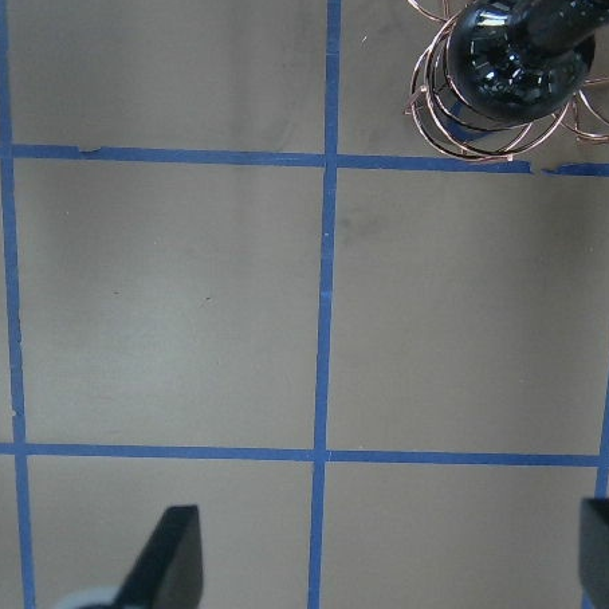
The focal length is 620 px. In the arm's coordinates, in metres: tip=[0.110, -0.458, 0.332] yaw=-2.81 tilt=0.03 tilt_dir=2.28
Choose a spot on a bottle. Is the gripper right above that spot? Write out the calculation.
Bottle: pixel (519, 44)
Where the gripper would land: (351, 311)
Gap right in the image ≈ 0.074 m
Gap up in the image ≈ 0.153 m
Image right, in the arm's axes = (cos(yaw), sin(yaw)) = (cos(-2.81), sin(-2.81)) = (-0.946, -0.326)
Image up, in the arm's axes = (-sin(yaw), cos(yaw)) = (0.326, -0.946)
Move = gap right × image right + gap up × image up = 0.074 × (-0.946, -0.326) + 0.153 × (0.326, -0.946) = (-0.020, -0.169) m
New position = tip + move = (0.110, -0.458) + (-0.020, -0.169) = (0.090, -0.627) m
Distance to move = √((-0.020)² + (-0.169)²) = 0.170 m
Lined up (within 0.02 m)? 0.170 ≥ 0.02, so no
